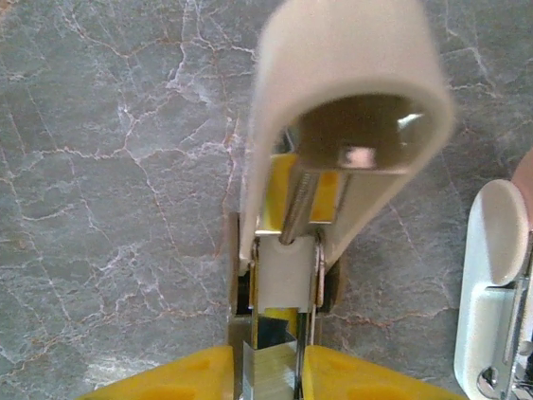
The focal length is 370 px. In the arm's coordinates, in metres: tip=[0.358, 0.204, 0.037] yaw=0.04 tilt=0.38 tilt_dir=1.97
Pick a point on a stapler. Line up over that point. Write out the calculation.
Stapler: pixel (513, 332)
Where the gripper would land: (271, 363)
Gap right in the picture ≈ 0.060 m
Gap up in the picture ≈ 0.009 m
Picture right, in the arm's axes = (cos(yaw), sin(yaw)) = (cos(0.04), sin(0.04)) = (0.999, 0.040)
Picture up, in the arm's axes = (-sin(yaw), cos(yaw)) = (-0.040, 0.999)
Move = gap right × picture right + gap up × picture up = 0.060 × (0.999, 0.040) + 0.009 × (-0.040, 0.999) = (0.060, 0.011) m
Goal = tip + move = (0.358, 0.204) + (0.060, 0.011) = (0.418, 0.215) m
Length of the move = √(0.060² + 0.011²) = 0.061 m
Lined up before the move (within 0.02 m)? 0.061 ≥ 0.02, so no
